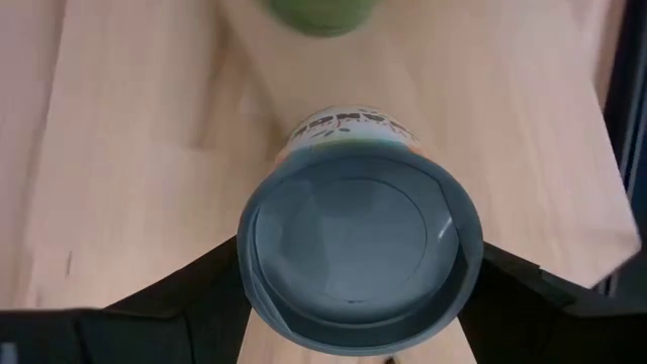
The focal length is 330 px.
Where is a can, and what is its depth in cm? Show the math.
Position in the image: (360, 238)
Endpoints: (295, 342), (421, 157)
Size in the image = √((421 − 295)² + (342 − 157)²) = 224 px
True size ≈ 5.8 cm
Distance from the camera = focal length × true size / size in the image = 330 × 5.8 / 224 = 8.5 cm
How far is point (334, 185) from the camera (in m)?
0.083
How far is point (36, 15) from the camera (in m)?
0.164
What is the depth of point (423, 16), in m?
0.175
